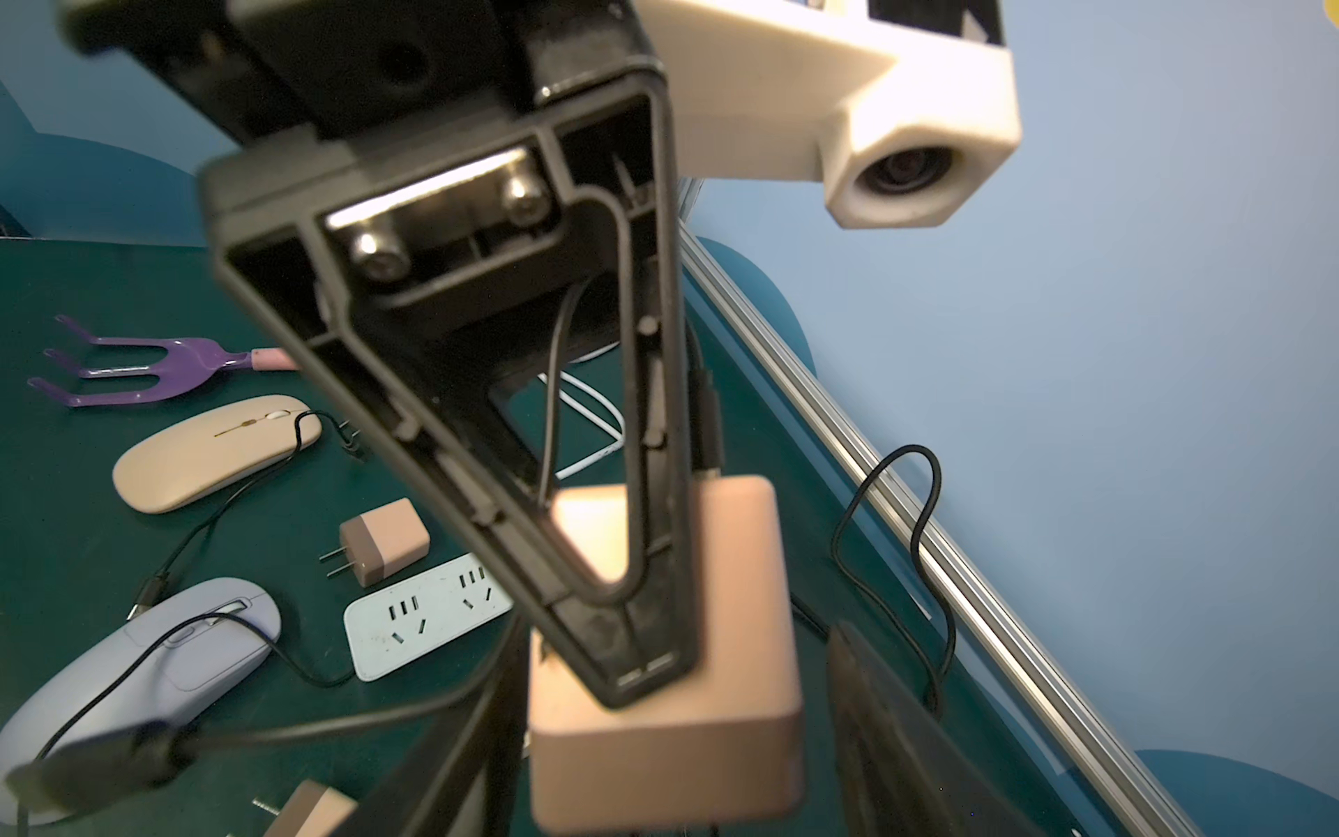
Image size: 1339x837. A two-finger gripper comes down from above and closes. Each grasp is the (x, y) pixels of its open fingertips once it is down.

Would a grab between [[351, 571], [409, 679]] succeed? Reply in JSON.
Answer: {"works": false, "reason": "finger_hits_object"}

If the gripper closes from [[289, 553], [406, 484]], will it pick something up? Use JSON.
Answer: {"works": false, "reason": "slips"}

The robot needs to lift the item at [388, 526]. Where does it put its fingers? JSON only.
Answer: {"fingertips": [[359, 504], [409, 596]]}

